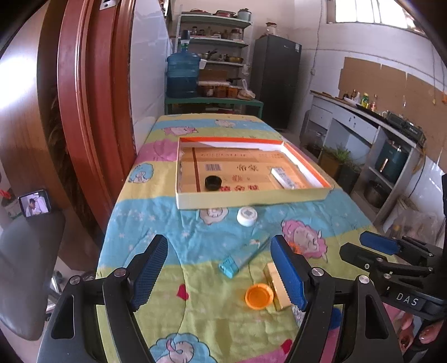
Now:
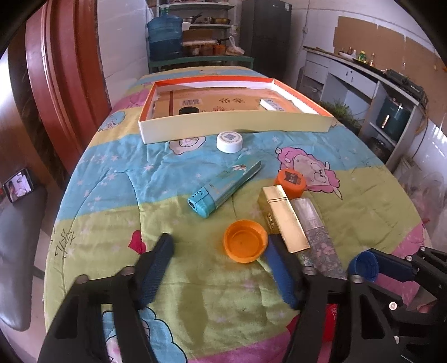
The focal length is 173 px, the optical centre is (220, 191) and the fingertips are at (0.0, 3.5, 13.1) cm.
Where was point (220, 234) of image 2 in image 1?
[242, 290]
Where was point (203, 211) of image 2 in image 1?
[230, 274]
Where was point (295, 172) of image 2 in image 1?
[294, 243]
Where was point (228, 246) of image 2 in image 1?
[247, 298]
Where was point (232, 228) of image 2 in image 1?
[252, 288]
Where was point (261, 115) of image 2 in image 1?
[272, 193]
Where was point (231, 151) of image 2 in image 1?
[248, 225]
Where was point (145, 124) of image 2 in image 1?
[181, 196]
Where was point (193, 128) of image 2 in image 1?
[219, 202]
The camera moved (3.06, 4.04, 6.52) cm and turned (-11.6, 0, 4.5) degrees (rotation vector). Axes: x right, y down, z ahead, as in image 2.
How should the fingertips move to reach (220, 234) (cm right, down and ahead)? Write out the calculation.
Match in image 1: (242, 290)
Lens distortion: too large to triangulate
Estimated depth ≈ 12.8 cm
Right of the camera = (x - centre x) × depth / focal length = (220 - 220) × 12.8 / 173 = 0.0 cm
Down from the camera = (y - centre y) × depth / focal length = (234 - 191) × 12.8 / 173 = 3.2 cm
Offset = (right, down, depth) - fingertips = (0.0, 3.2, 12.8) - (0.0, 3.5, 13.1) = (0.0, -0.3, -0.3) cm
Between the fingers? yes
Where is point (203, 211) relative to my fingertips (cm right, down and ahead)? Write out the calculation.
Match in image 1: (230, 274)
Lens distortion: small
With the camera's turn undone = (230, 274) rotated by (11.6, 0, -4.5) degrees = (234, 233)
Shift in x = 234 - 203 = 31 px
Pixels from centre = 234 - 220 = 14 px
Depth = (focal length × move right - pixels from centre × move ahead) / shift = (173 × 3.06 - 14 × 6.52) / 31 = (529.38 - 91.28) / 31 = 438.1 / 31 = 14.1 cm
Right of the camera = (x - centre x) × depth / focal length = (203 - 220) × 14.1 / 173 = -1.4 cm
Down from the camera = (y - centre y) × depth / focal length = (211 - 191) × 14.1 / 173 = 1.6 cm
Offset = (right, down, depth) - fingertips = (-1.4, 1.6, 14.1) - (0.0, 3.5, 13.1) = (-1.4, -1.9, 1.0) cm
Between the fingers? no
